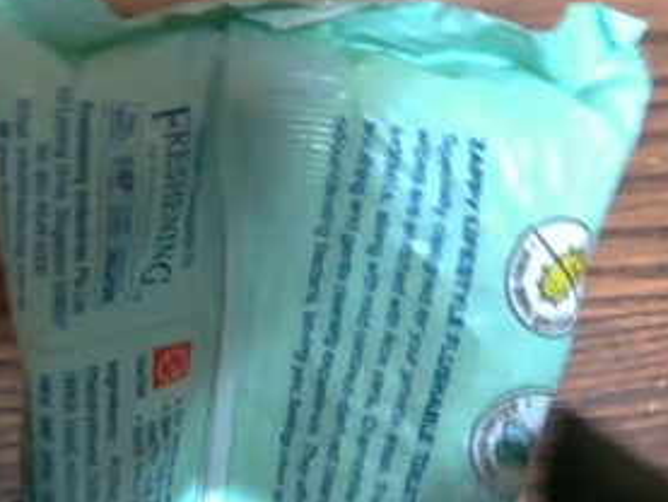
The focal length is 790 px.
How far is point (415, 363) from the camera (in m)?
0.088
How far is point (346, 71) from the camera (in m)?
0.082
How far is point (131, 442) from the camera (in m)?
0.088
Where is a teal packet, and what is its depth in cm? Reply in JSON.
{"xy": [305, 179], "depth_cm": 8.4}
